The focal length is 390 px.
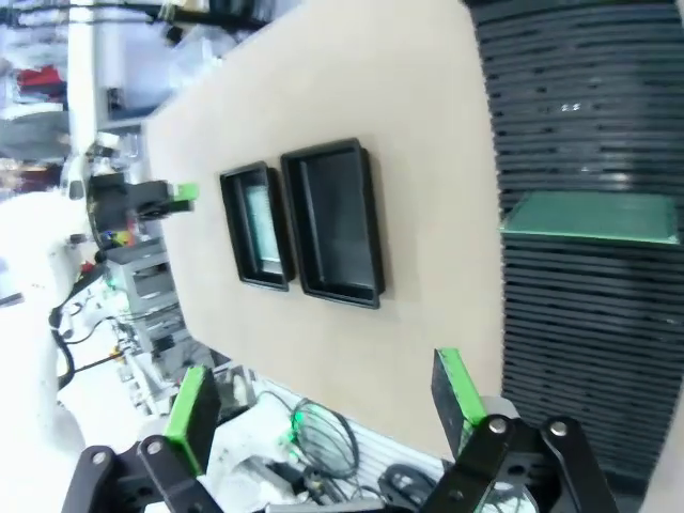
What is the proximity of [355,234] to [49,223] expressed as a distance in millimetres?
445

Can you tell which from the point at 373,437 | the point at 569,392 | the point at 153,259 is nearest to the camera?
the point at 569,392

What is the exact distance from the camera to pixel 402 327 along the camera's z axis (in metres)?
0.450

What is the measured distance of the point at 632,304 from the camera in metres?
0.242

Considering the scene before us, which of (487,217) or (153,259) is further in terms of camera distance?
(153,259)

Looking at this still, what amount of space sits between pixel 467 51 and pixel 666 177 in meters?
0.201

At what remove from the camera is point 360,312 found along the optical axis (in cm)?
49.5

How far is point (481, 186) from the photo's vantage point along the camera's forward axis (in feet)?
1.094

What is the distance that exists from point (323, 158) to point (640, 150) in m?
0.348

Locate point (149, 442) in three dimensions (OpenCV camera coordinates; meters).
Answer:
(-0.053, 0.049, 0.089)

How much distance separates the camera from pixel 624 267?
242 mm

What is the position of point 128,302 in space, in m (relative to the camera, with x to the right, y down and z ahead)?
(-1.393, 0.246, 2.243)

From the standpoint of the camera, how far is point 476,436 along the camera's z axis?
0.289 ft

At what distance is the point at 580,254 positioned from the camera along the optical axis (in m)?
0.266

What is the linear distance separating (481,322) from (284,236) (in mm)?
300

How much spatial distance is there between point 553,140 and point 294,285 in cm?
41.9

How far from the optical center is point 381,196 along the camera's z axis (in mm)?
418

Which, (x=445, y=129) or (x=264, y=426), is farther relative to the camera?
(x=264, y=426)

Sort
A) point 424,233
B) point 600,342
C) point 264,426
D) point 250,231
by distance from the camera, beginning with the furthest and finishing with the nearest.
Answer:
1. point 264,426
2. point 250,231
3. point 424,233
4. point 600,342

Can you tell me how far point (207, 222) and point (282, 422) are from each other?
1.886 feet

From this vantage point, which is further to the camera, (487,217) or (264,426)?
(264,426)

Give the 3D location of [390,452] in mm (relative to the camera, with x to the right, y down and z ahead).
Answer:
(102, 407, 771)

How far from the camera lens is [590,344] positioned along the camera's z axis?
27.5 centimetres
